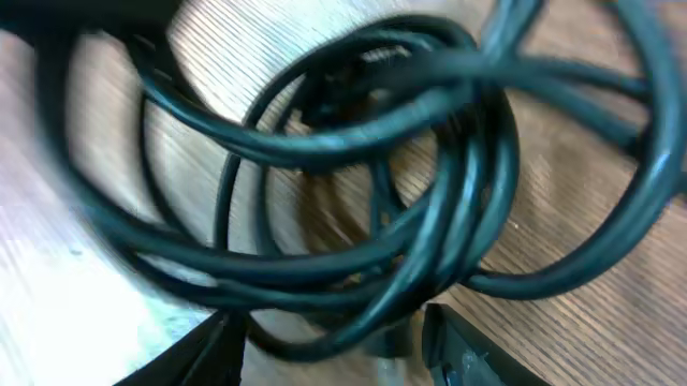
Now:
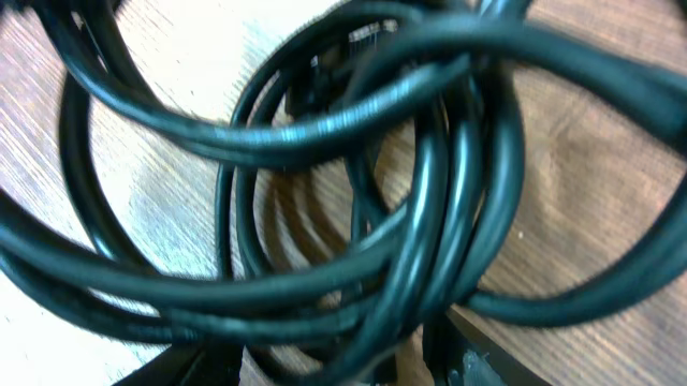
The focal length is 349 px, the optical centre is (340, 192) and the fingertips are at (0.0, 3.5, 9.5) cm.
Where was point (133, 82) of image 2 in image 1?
[192, 96]
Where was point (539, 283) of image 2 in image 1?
[529, 266]
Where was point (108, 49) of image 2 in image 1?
[171, 68]
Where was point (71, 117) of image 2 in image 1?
[136, 124]
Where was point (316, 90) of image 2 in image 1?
[329, 102]
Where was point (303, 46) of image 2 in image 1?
[320, 64]
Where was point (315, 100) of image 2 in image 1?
[330, 111]
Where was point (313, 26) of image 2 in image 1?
[332, 46]
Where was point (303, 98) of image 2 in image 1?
[315, 108]
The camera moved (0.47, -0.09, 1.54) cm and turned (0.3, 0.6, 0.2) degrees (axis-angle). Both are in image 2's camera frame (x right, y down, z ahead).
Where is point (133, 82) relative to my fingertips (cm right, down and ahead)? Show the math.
Same point in image 1: (192, 96)
Lens distortion: small
Corrected for the turn = (192, 96) rotated by (-0.3, -0.6, -0.2) degrees = (188, 98)
Parallax in x = 188 − 133 = 55 px
Pixels from centre = 188 − 340 = -152 px
Depth = (focal length × move right − pixels from centre × move ahead) ÷ parallax = (349 × 0.47 − (-152) × 1.54) ÷ 55 = (164.03 − (-234.08)) ÷ 55 = 398.11 ÷ 55 = 7.2 cm
Right of the camera = (x − centre x) × depth ÷ focal length = (133 − 340) × 7.2 ÷ 349 = -4.3 cm
Down from the camera = (y − centre y) × depth ÷ focal length = (82 − 192) × 7.2 ÷ 349 = -2.3 cm
Offset = (right, down, depth) − fingertips = (-4.3, -2.3, 7.2) − (0.0, 3.5, 9.5) = (-4.3, -5.8, -2.3) cm
Would closing now pinch that exact spot? no
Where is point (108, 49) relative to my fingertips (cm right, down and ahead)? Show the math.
Same point in image 1: (171, 68)
Lens distortion: small
Corrected for the turn = (171, 68) rotated by (-0.3, -0.6, -0.2) degrees = (166, 70)
Parallax in x = 166 − 108 = 58 px
Pixels from centre = 166 − 340 = -174 px
Depth = (focal length × move right − pixels from centre × move ahead) ÷ parallax = (349 × 0.47 − (-174) × 1.54) ÷ 58 = (164.03 − (-267.96)) ÷ 58 = 431.99 ÷ 58 = 7.4 cm
Right of the camera = (x − centre x) × depth ÷ focal length = (108 − 340) × 7.4 ÷ 349 = -4.9 cm
Down from the camera = (y − centre y) × depth ÷ focal length = (49 − 192) × 7.4 ÷ 349 = -3.0 cm
Offset = (right, down, depth) − fingertips = (-4.9, -3.0, 7.4) − (0.0, 3.5, 9.5) = (-4.9, -6.5, -2.1) cm
Would closing now pinch that exact spot? no
